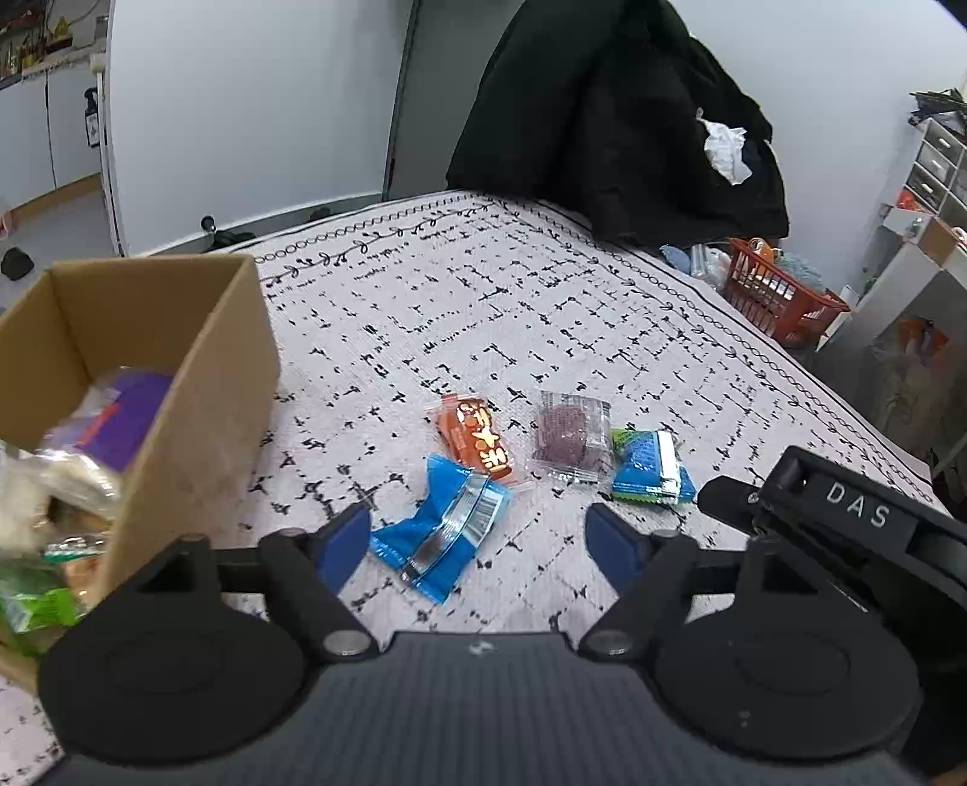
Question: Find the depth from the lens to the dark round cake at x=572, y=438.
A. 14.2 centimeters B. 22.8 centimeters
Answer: B. 22.8 centimeters

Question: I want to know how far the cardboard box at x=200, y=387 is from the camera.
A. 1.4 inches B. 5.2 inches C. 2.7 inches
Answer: B. 5.2 inches

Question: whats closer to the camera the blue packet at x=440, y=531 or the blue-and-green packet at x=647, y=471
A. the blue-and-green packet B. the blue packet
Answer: B. the blue packet

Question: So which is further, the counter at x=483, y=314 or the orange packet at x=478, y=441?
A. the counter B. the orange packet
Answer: A. the counter

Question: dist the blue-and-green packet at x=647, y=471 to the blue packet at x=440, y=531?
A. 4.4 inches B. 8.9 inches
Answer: A. 4.4 inches

